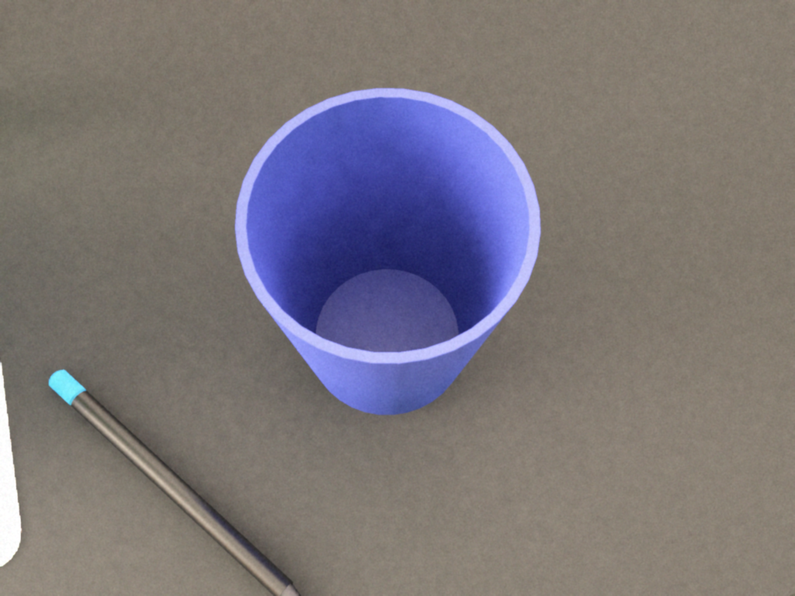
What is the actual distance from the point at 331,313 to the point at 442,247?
51 mm

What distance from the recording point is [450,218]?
326mm

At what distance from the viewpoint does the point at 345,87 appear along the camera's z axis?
0.405 m

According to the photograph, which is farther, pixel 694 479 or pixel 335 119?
pixel 694 479

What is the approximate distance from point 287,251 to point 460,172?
61 millimetres

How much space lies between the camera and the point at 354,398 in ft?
1.074

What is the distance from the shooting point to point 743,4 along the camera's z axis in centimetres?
42.3

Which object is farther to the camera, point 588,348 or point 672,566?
point 588,348

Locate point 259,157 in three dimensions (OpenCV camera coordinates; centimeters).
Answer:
(-3.9, -4.0, 27.5)

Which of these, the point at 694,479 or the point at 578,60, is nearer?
the point at 694,479

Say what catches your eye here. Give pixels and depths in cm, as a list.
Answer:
- cup [387, 240]: 35.2 cm

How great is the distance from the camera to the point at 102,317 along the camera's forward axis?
0.366m

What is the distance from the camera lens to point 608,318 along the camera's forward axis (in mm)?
369

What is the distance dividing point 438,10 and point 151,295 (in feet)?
0.569

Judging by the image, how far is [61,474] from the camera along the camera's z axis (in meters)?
0.345

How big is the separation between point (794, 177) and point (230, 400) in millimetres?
240

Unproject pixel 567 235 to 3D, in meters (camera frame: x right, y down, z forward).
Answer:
(0.067, -0.025, 0.381)

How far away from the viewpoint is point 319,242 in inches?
13.13
